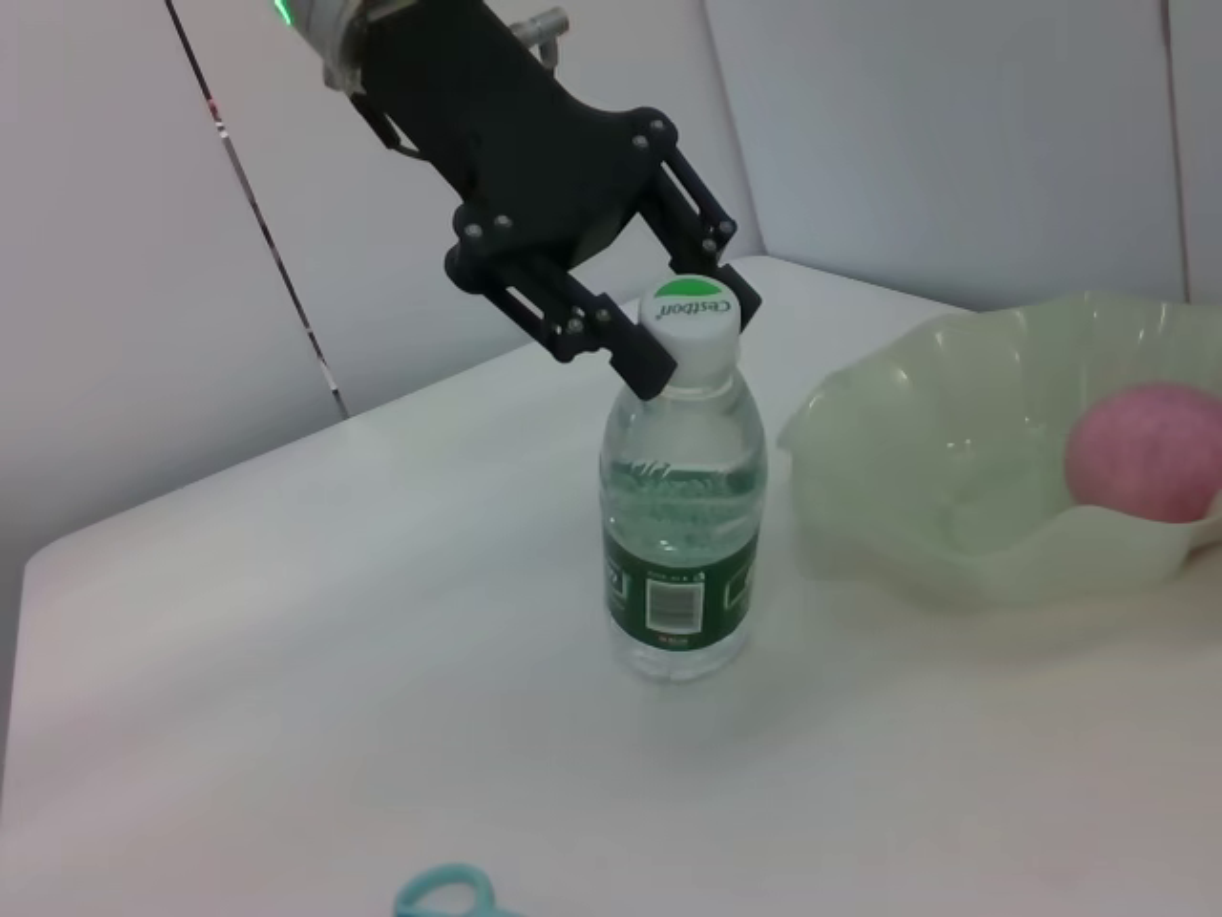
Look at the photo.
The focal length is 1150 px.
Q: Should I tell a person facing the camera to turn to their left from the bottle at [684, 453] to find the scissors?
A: No
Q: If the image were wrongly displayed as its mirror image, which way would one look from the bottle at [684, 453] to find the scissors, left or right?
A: Right
